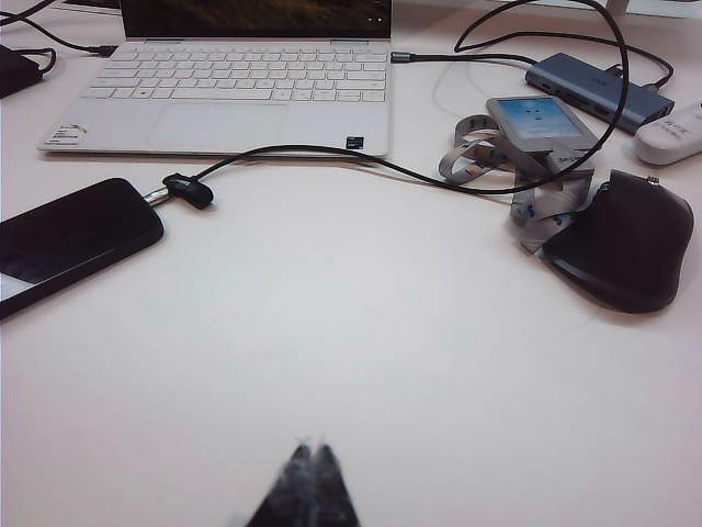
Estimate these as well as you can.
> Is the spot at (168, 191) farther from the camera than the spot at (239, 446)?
yes
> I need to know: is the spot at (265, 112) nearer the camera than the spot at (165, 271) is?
no
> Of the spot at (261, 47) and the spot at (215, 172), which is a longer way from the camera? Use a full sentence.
Of the spot at (261, 47) and the spot at (215, 172), the one sitting further away is the spot at (261, 47).
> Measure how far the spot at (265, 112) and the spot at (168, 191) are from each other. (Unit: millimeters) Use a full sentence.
From the spot at (265, 112) to the spot at (168, 191) it is 124 millimeters.
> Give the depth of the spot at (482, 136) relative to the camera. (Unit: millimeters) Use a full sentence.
The distance from the camera to the spot at (482, 136) is 428 millimeters.
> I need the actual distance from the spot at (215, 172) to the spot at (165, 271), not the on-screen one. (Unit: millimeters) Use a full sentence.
Between the spot at (215, 172) and the spot at (165, 271), the distance is 107 millimeters.
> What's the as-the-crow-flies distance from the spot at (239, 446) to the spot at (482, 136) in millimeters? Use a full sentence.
Going straight from the spot at (239, 446) to the spot at (482, 136) covers 314 millimeters.
